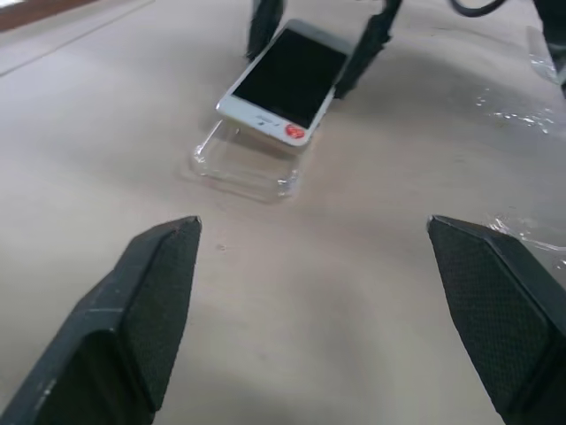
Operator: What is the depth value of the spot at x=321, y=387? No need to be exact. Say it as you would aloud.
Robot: Four inches.
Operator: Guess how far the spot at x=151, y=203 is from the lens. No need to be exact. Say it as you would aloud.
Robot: Six inches.
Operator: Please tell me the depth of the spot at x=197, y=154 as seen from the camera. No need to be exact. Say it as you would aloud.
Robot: Seven inches.
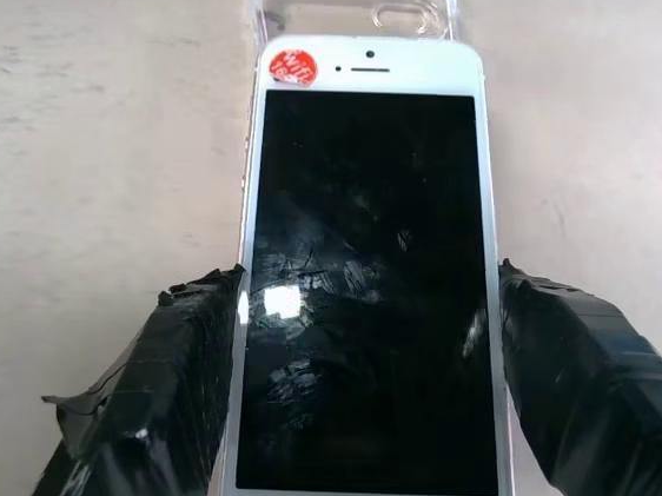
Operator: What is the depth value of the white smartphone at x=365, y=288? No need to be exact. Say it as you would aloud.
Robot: Four inches.
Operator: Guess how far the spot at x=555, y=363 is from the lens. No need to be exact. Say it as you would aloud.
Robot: Three inches.
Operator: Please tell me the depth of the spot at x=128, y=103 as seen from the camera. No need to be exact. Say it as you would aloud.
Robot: Five inches.
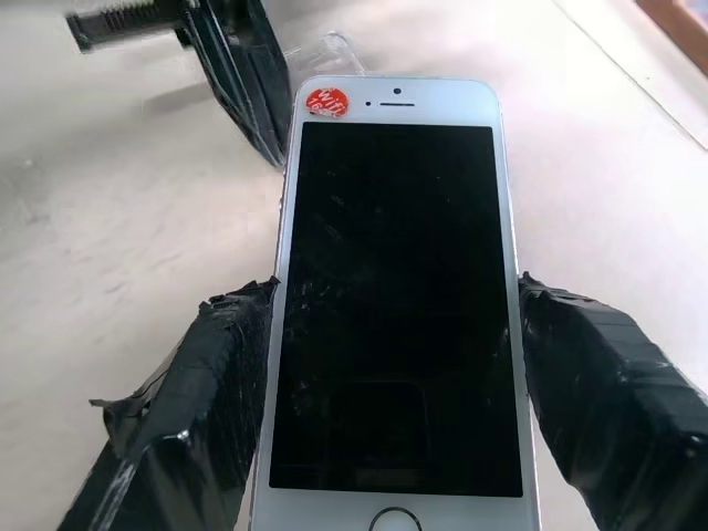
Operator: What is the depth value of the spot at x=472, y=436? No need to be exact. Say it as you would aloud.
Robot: Three inches.
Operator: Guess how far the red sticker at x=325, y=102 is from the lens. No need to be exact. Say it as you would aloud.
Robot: Five inches.
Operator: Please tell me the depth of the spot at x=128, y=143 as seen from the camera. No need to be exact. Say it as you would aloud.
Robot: Eight inches.
